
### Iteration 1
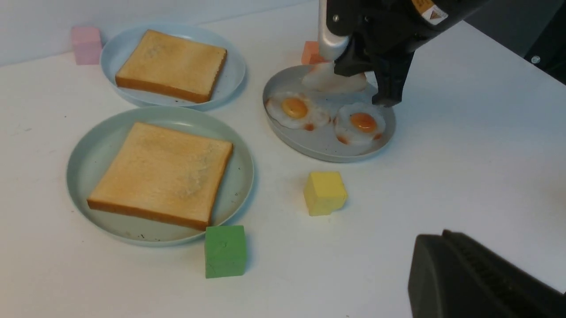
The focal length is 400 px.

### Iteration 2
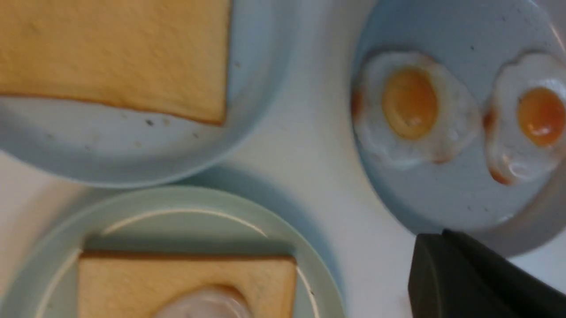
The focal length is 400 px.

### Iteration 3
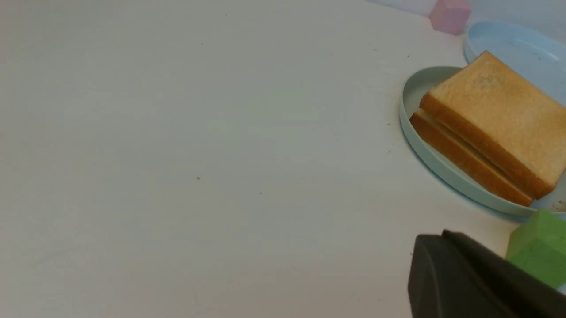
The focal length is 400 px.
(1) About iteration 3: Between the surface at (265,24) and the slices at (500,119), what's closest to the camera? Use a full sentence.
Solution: Between the surface at (265,24) and the slices at (500,119), the one that comes first in depth is the slices at (500,119).
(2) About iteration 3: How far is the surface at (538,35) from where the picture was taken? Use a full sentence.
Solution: Measured from the camera, the surface at (538,35) is 53.6 centimetres away.
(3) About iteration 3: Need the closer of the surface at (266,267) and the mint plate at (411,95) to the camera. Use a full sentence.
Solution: Out of the surface at (266,267) and the mint plate at (411,95), closest to the camera is the surface at (266,267).
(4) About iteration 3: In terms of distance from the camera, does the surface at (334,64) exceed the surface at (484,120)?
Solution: Yes.
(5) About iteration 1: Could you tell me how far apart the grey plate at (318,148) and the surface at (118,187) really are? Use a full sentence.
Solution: The grey plate at (318,148) and the surface at (118,187) sit about 23.5 centimetres from each other.
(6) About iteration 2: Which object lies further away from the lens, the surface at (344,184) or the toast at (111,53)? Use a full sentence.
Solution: Depth comparison of the surface at (344,184) and the toast at (111,53): the farther is the surface at (344,184).
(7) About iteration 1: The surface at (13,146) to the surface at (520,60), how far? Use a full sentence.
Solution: Measured point to point, the surface at (13,146) and the surface at (520,60) are 84.7 centimetres apart.
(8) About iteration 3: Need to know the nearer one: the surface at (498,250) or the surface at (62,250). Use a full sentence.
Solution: Depth-wise, of the surface at (498,250) and the surface at (62,250), the nearer is the surface at (62,250).
